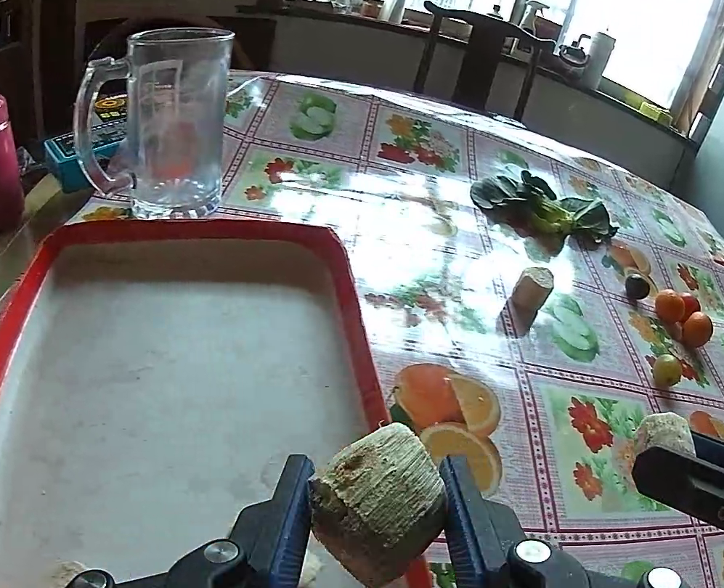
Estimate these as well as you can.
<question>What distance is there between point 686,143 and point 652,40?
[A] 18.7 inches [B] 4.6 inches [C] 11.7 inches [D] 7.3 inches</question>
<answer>[A] 18.7 inches</answer>
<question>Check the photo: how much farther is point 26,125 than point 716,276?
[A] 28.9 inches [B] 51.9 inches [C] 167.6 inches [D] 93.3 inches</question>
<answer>[A] 28.9 inches</answer>
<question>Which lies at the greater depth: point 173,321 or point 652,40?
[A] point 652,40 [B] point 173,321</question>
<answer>[A] point 652,40</answer>
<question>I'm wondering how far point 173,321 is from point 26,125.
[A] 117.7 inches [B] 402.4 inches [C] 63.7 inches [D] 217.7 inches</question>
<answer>[C] 63.7 inches</answer>
